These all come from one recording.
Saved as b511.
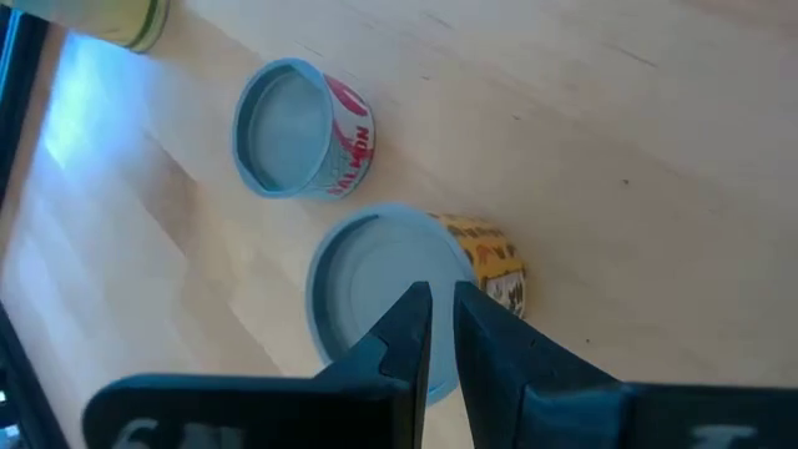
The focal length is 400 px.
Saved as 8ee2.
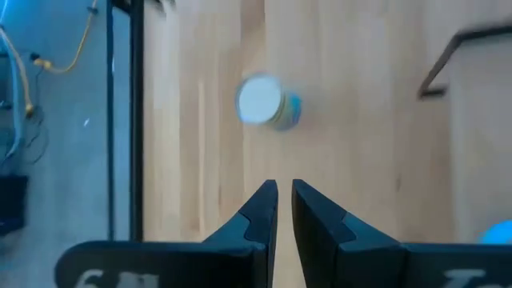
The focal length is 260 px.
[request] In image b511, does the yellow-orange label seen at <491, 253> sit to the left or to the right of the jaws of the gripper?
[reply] right
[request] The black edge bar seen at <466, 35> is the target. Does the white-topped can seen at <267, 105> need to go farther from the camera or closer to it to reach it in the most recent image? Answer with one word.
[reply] closer
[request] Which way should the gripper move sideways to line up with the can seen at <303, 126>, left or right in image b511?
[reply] left
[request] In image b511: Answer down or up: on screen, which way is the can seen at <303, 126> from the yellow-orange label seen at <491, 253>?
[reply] up
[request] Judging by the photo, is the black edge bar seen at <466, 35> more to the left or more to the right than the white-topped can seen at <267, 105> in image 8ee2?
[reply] right
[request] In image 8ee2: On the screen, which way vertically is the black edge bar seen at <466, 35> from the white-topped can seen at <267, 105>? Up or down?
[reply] up
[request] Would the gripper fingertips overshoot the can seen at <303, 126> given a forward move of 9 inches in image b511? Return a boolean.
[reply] true
